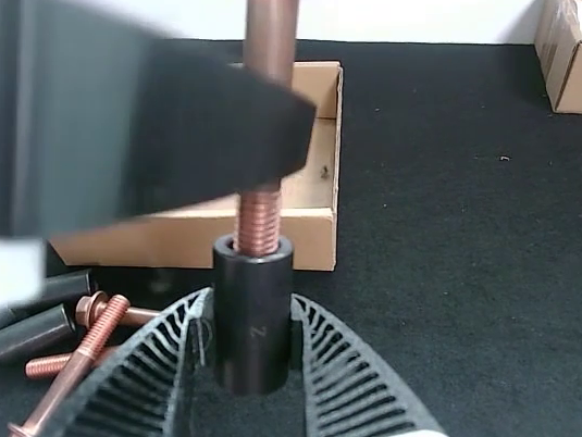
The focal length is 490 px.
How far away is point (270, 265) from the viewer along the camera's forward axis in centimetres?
11.1

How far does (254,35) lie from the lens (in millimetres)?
94

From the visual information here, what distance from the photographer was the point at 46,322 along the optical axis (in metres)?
0.237

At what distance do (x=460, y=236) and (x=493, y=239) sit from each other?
17 millimetres

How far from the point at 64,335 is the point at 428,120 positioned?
279 millimetres

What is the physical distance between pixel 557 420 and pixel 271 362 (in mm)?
147

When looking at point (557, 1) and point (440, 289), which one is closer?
point (440, 289)

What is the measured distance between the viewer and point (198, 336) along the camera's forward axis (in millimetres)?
115

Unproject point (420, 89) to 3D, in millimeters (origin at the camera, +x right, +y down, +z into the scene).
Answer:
(102, -102, 399)

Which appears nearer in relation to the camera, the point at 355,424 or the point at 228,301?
the point at 355,424

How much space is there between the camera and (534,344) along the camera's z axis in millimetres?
229

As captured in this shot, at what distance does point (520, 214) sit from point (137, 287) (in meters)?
0.220

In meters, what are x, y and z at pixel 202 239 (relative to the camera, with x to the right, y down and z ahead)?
(-0.047, 0.011, 0.259)

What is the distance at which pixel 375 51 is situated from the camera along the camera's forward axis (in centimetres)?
45.4

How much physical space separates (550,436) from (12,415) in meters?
0.233

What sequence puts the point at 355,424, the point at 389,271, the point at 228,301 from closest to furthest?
the point at 355,424 → the point at 228,301 → the point at 389,271

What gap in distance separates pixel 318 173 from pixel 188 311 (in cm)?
22.2

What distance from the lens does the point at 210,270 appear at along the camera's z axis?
0.280 meters

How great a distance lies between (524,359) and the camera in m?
0.224

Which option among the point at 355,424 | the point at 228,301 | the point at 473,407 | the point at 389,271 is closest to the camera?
the point at 355,424

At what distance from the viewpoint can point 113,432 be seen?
0.083 metres

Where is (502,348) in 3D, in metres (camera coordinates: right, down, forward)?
(0.095, 0.059, 0.229)

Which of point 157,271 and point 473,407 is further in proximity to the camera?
point 157,271
